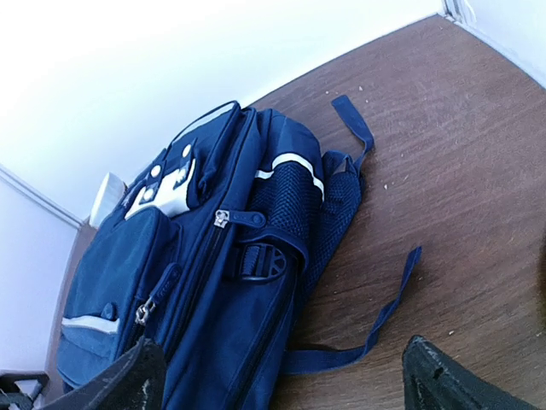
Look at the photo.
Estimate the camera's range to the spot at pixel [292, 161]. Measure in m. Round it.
Looks like 0.26 m.

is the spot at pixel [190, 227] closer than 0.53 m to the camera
yes

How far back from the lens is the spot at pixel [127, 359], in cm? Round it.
It's 7 cm away.

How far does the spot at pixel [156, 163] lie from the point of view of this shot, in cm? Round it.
Depth: 34 cm.

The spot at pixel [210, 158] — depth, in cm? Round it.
It's about 26 cm away.

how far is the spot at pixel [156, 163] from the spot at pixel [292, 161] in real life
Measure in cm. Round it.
Estimated: 18 cm.

